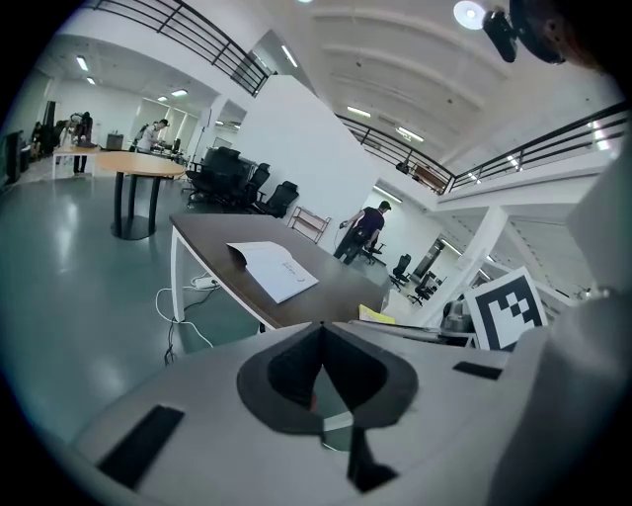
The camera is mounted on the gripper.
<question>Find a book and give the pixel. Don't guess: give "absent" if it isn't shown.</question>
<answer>column 275, row 270</answer>
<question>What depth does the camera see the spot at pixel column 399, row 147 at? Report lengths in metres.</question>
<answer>3.73 m.</answer>
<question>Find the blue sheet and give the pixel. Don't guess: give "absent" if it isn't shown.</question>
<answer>absent</answer>
